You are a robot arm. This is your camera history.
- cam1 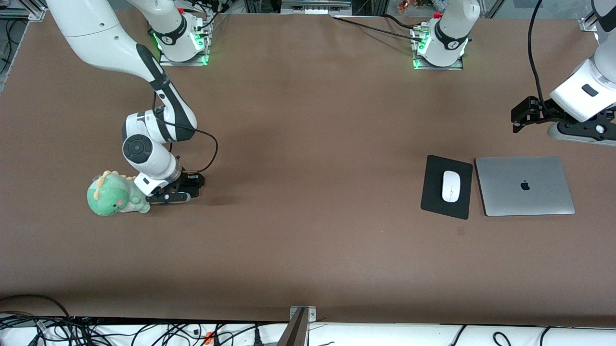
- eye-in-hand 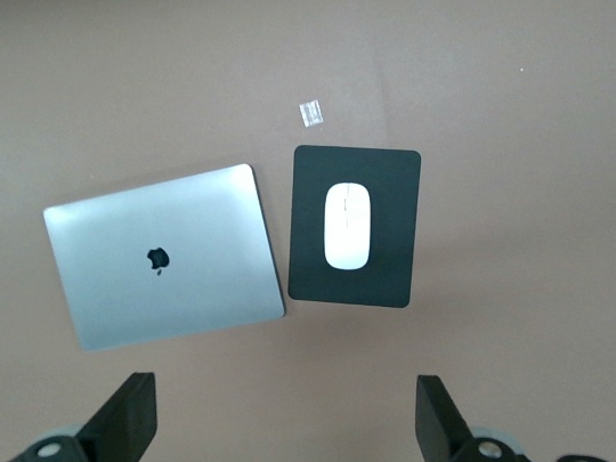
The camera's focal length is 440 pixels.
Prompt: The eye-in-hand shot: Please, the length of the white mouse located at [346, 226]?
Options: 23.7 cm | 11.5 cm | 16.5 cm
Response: 11.5 cm

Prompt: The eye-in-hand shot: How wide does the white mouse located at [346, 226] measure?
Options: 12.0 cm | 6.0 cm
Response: 6.0 cm

